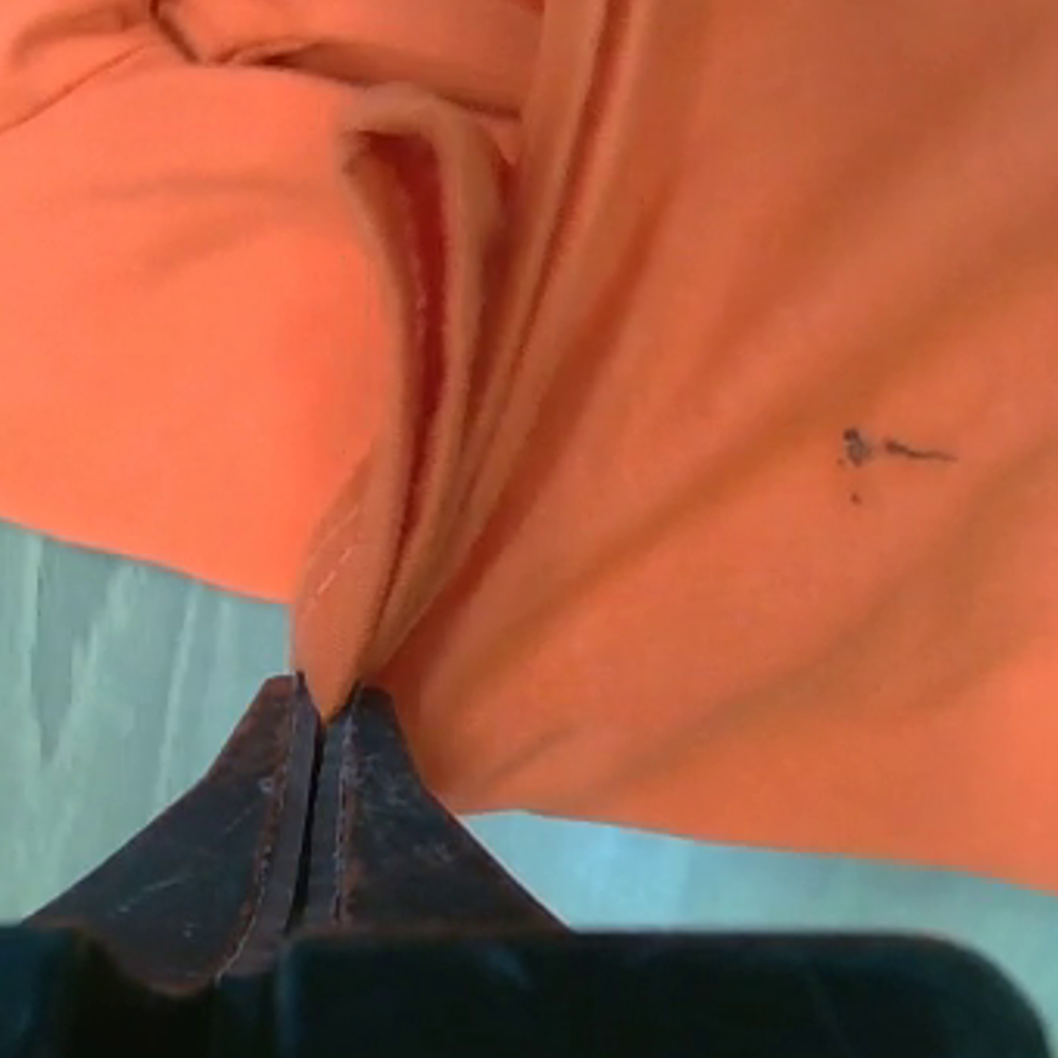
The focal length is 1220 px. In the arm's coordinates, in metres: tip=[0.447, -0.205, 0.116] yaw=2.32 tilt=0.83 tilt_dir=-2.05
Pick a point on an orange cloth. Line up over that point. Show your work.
Orange cloth: at (739, 281)
Spot straight below the gripper: (441, 642)
Error right in the picture ~ 0.043 m
Error up in the picture ~ 0.055 m
Picture right, in the arm's axes = (cos(yaw), sin(yaw)) = (cos(2.32), sin(2.32)) = (-0.681, 0.732)
Picture up, in the arm's axes = (-sin(yaw), cos(yaw)) = (-0.732, -0.681)
Move = error right * picture right + error up * picture up = 0.043 * (-0.681, 0.732) + 0.055 * (-0.732, -0.681) = (-0.070, -0.006) m
Target = tip + move = (0.447, -0.205) + (-0.070, -0.006) = (0.377, -0.211) m
Distance to move = sqrt((-0.070)**2 + (-0.006)**2) = 0.070 m
Lined up already (within 0.02 m)? 0.070 >= 0.02, so no
